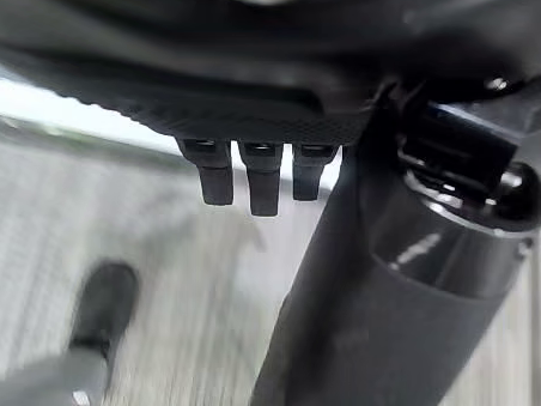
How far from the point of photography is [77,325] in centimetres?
53.1

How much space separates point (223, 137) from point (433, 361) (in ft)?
0.217

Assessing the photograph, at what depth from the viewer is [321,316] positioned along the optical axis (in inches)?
2.81

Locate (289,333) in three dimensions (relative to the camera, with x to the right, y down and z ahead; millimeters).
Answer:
(4, 29, 81)

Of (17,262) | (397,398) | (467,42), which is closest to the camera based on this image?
(467,42)

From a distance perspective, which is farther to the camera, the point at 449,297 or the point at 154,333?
the point at 154,333

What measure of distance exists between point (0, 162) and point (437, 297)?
67.9 centimetres

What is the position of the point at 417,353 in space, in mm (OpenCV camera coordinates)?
(28, 29, 65)

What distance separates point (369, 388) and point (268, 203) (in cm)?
12.1

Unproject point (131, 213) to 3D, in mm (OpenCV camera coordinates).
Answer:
(-218, 18, 599)

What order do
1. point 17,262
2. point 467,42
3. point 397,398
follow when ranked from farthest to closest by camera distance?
point 17,262
point 397,398
point 467,42

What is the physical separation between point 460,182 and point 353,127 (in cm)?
2.2

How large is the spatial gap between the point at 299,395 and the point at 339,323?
22 mm

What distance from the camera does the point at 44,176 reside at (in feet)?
1.932

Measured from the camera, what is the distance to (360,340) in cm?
6.8

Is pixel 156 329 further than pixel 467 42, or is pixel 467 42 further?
pixel 156 329

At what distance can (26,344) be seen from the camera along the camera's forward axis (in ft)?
1.793

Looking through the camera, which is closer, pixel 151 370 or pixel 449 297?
pixel 449 297

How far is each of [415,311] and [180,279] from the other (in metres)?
0.567

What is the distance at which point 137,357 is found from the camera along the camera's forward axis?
565 mm

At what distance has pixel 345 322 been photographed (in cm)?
6.8

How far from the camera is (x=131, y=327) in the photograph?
1.874ft

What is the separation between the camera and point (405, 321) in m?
0.064
